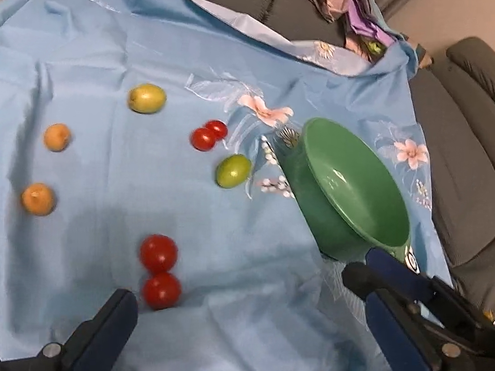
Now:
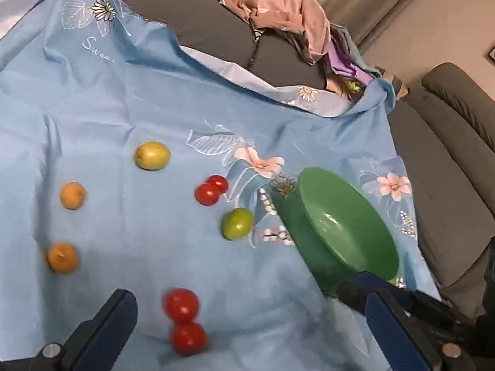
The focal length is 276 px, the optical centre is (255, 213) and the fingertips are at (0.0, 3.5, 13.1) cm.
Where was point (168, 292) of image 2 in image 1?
[146, 238]
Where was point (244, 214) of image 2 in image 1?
[241, 161]
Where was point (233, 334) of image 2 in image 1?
[213, 289]
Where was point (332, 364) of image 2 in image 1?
[324, 334]
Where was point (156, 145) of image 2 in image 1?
[152, 87]
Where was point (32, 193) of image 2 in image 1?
[14, 136]
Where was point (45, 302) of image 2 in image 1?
[14, 244]
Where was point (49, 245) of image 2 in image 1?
[26, 186]
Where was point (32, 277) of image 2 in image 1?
[2, 218]
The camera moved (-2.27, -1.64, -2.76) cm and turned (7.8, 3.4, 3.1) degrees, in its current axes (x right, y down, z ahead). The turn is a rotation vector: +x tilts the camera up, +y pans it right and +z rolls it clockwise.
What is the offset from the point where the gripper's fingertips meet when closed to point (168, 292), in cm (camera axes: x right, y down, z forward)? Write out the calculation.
Match in image 1: (146, 238)
Lens distortion: small
With the camera's turn undone = (146, 238) rotated by (-7.8, -3.4, -3.1) degrees = (126, 284)
Disparity in x = 126 - 168 = -42 px
Pixels from centre = 126 - 255 = -129 px
Depth = (focal length * move right - pixels from centre * move ahead) / disparity = (276 * (-2.27) - (-129) * (-2.76)) / (-42) = (-626.52 - 356.04) / (-42) = -982.56 / (-42) = 23.4 cm
Right of the camera: about -7.8 cm
Down from the camera: about 7.1 cm
From the fingertips = (right, down, depth) - fingertips = (-7.8, 7.1, 23.4) - (0.0, 3.5, 13.1) = (-7.8, 3.6, 10.3) cm
Between the fingers? no
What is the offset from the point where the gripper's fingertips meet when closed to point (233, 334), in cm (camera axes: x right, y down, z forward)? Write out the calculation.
Match in image 1: (213, 289)
Lens distortion: small
With the camera's turn undone = (213, 289) rotated by (-7.8, -3.4, -3.1) degrees = (199, 335)
Disparity in x = 199 - 233 = -34 px
Pixels from centre = 199 - 255 = -56 px
Depth = (focal length * move right - pixels from centre * move ahead) / disparity = (276 * (-2.27) - (-56) * (-2.76)) / (-34) = (-626.52 - 154.56) / (-34) = -781.08 / (-34) = 23.0 cm
Right of the camera: about -2.0 cm
Down from the camera: about 10.8 cm
From the fingertips = (right, down, depth) - fingertips = (-2.0, 10.8, 23.0) - (0.0, 3.5, 13.1) = (-2.0, 7.3, 9.9) cm
Between the fingers? no
